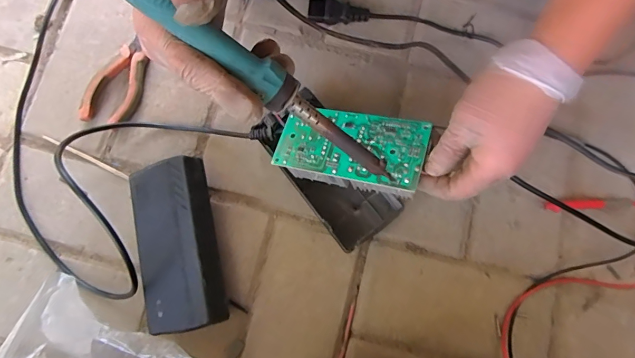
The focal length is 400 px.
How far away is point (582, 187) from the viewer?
441 millimetres

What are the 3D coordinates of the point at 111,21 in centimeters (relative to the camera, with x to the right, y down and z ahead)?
(-23.9, -18.3, 46.8)

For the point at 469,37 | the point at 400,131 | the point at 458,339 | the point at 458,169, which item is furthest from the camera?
the point at 469,37

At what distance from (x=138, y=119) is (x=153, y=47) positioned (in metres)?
0.23

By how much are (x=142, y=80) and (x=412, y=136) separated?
1.007 feet

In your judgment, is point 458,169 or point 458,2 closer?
point 458,169

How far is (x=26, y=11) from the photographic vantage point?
473 mm

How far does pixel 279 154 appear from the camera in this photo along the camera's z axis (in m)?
0.38

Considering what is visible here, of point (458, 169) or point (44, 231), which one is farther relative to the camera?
point (44, 231)

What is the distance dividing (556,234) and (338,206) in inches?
9.12

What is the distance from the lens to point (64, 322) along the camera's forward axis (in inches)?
13.06

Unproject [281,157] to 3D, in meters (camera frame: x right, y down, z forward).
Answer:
(-0.033, -0.021, 0.378)

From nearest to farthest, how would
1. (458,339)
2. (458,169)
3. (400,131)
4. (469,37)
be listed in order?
(458,169) → (400,131) → (458,339) → (469,37)

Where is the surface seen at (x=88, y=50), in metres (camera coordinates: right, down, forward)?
(-0.260, -0.145, 0.458)

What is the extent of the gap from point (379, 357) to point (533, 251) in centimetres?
19.3

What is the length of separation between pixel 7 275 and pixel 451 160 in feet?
1.46

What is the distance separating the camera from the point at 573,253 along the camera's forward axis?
423 millimetres

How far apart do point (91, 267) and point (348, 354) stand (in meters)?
0.28

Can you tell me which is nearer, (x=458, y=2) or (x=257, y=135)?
(x=257, y=135)

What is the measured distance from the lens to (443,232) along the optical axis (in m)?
0.42

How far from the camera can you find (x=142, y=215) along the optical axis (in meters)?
0.40

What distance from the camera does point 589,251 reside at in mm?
425

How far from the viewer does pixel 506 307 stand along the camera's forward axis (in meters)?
0.41
